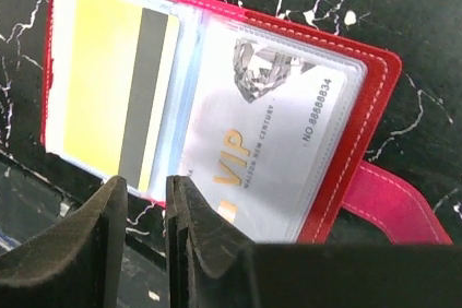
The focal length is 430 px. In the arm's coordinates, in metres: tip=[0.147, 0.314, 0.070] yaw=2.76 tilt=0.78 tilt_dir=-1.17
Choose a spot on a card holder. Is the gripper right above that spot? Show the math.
Card holder: at (169, 81)
Where the gripper would land: (206, 145)
Offset right in the image ≈ -0.018 m
Offset up in the image ≈ 0.026 m
Image right, in the arm's axes = (cos(yaw), sin(yaw)) = (cos(2.76), sin(2.76)) = (-0.928, 0.372)
Image up, in the arm's axes = (-sin(yaw), cos(yaw)) = (-0.372, -0.928)
Move = offset right × image right + offset up × image up = -0.018 × (-0.928, 0.372) + 0.026 × (-0.372, -0.928) = (0.007, -0.031) m
Goal = tip + move = (0.147, 0.314) + (0.007, -0.031) = (0.154, 0.283) m
Distance to move = √(0.007² + (-0.031)²) = 0.032 m
Lined up (within 0.02 m)? 0.032 ≥ 0.02, so no
